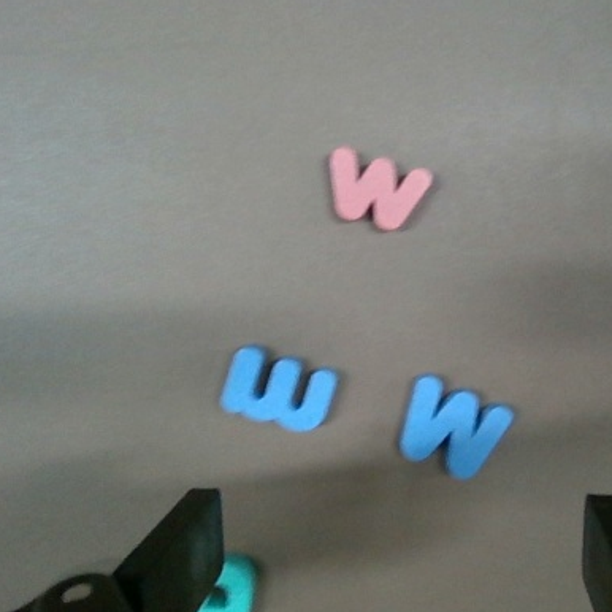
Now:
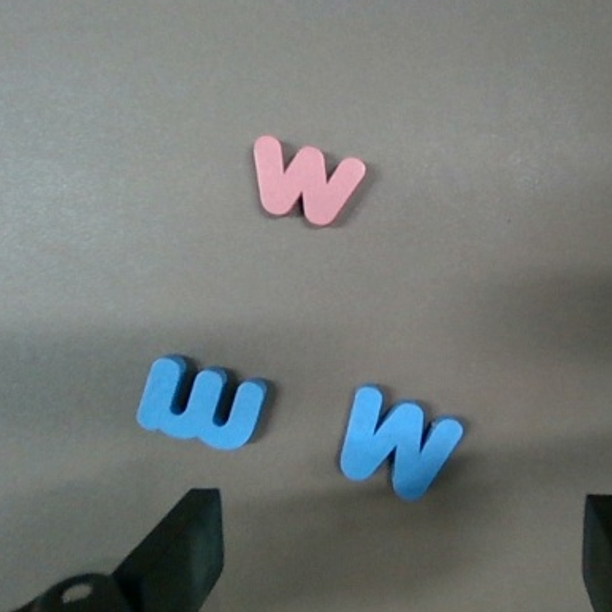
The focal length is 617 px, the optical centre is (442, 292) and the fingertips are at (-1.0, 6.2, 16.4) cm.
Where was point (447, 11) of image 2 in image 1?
[507, 34]
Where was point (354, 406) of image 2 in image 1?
[414, 394]
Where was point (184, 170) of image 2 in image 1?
[264, 178]
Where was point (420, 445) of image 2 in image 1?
[473, 430]
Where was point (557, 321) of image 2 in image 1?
[601, 317]
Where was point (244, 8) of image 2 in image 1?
[322, 30]
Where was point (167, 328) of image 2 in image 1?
[246, 322]
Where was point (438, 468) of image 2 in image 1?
[489, 450]
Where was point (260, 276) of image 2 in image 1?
[332, 275]
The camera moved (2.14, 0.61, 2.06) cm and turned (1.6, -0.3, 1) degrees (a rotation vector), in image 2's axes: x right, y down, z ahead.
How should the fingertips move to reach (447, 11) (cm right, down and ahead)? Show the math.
In image 1: (507, 34)
Lens distortion: small
Corrected for the turn = (507, 34) rotated by (-1.6, 0.3, -1) degrees = (505, 53)
Disparity in x = 505 − 447 = 58 px
Pixels from centre = 505 − 442 = 63 px
Depth = (focal length × move right − pixels from centre × move ahead) ÷ disparity = (617 × 2.14 − 63 × 2.06) ÷ 58 = (1320.38 − 129.78) ÷ 58 = 1190.6 ÷ 58 = 20.5 cm
Right of the camera = (x − centre x) × depth ÷ focal length = (447 − 442) × 20.5 ÷ 617 = 0.2 cm
Down from the camera = (y − centre y) × depth ÷ focal length = (11 − 292) × 20.5 ÷ 617 = -9.3 cm
From the fingertips = (right, down, depth) − fingertips = (0.2, -9.3, 20.5) − (-1.0, 6.2, 16.4) = (1.2, -15.5, 4.1) cm
Between the fingers? no
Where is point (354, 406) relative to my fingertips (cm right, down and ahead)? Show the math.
In image 1: (414, 394)
Lens distortion: small
Corrected for the turn = (414, 394) rotated by (-1.6, 0.3, -1) degrees = (419, 412)
Disparity in x = 419 − 354 = 65 px
Pixels from centre = 419 − 442 = -23 px
Depth = (focal length × move right − pixels from centre × move ahead) ÷ disparity = (617 × 2.14 − (-23) × 2.06) ÷ 65 = (1320.38 − (-47.38)) ÷ 65 = 1367.76 ÷ 65 = 21.0 cm
Right of the camera = (x − centre x) × depth ÷ focal length = (354 − 442) × 21.0 ÷ 617 = -3.0 cm
Down from the camera = (y − centre y) × depth ÷ focal length = (406 − 292) × 21.0 ÷ 617 = 3.9 cm
From the fingertips = (right, down, depth) − fingertips = (-3.0, 3.9, 21.0) − (-1.0, 6.2, 16.4) = (-2.0, -2.3, 4.6) cm
Between the fingers? no
